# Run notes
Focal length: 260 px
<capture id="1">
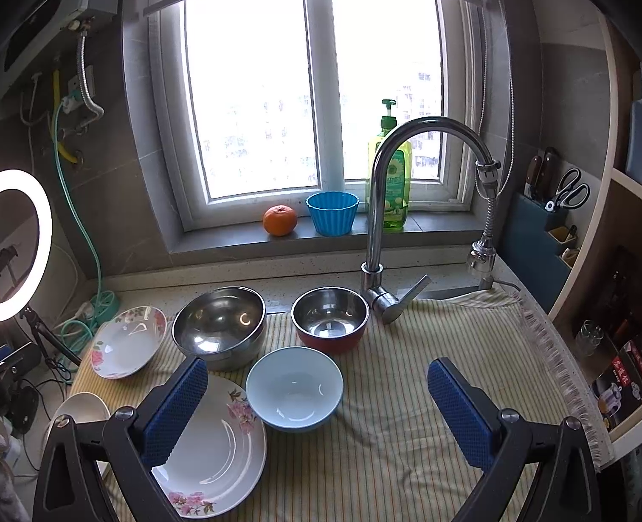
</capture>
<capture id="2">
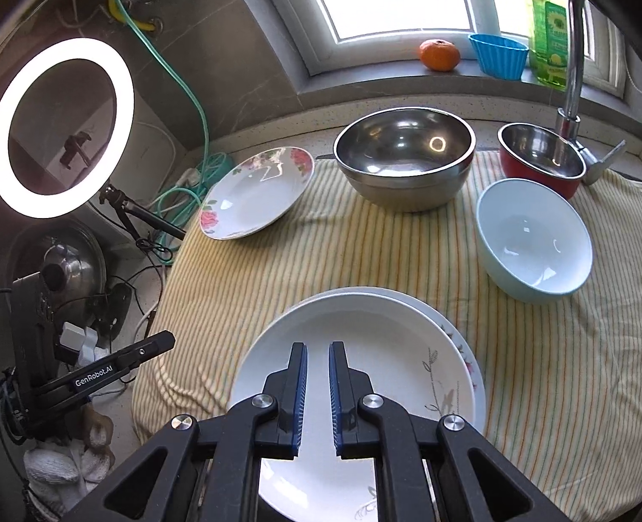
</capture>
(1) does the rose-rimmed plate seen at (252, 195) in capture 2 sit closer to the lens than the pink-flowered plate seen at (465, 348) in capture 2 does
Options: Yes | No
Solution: No
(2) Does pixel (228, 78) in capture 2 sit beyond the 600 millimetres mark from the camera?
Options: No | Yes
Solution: No
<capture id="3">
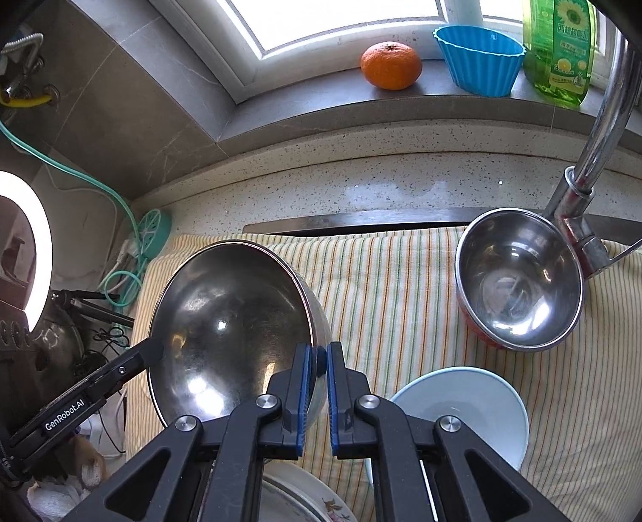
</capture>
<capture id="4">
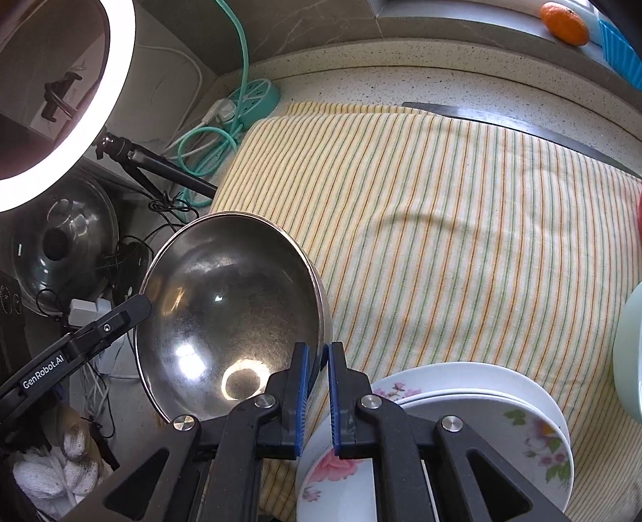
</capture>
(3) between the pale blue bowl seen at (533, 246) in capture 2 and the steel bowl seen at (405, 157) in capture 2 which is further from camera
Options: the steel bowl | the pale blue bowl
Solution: the steel bowl
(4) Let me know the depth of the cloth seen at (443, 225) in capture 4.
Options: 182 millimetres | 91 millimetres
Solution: 182 millimetres
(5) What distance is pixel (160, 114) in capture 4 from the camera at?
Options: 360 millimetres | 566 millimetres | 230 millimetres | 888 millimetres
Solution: 360 millimetres
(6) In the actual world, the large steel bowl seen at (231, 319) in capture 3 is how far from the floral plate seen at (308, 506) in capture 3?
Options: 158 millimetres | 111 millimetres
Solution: 158 millimetres
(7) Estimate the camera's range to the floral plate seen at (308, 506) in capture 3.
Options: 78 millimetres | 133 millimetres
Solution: 133 millimetres
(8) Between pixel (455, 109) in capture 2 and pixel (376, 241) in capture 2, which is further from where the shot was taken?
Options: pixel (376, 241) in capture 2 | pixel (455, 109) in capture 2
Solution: pixel (455, 109) in capture 2
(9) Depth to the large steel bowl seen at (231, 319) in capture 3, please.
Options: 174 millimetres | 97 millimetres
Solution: 174 millimetres
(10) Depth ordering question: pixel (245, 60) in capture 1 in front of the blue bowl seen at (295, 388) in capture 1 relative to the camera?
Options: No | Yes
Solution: No
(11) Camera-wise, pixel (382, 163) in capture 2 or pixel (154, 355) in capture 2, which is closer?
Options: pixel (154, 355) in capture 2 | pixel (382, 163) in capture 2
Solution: pixel (154, 355) in capture 2
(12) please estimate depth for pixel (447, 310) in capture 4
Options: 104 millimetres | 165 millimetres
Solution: 165 millimetres
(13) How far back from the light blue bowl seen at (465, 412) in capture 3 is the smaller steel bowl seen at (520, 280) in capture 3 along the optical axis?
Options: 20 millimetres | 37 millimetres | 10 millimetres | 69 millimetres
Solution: 37 millimetres
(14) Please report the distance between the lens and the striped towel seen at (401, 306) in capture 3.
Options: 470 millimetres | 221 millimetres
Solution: 221 millimetres
